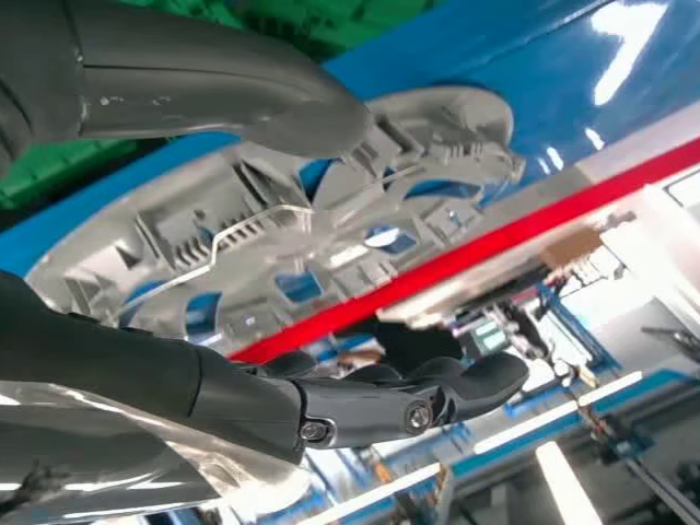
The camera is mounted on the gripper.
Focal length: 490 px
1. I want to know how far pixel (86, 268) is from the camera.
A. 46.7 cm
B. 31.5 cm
B
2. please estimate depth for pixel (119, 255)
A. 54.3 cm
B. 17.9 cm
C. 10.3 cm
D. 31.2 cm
D
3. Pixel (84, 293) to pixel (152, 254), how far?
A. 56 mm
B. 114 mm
A
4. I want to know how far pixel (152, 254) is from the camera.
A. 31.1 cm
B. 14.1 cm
A
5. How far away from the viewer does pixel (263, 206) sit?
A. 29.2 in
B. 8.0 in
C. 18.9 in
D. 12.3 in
D
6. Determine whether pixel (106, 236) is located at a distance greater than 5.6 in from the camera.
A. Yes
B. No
A
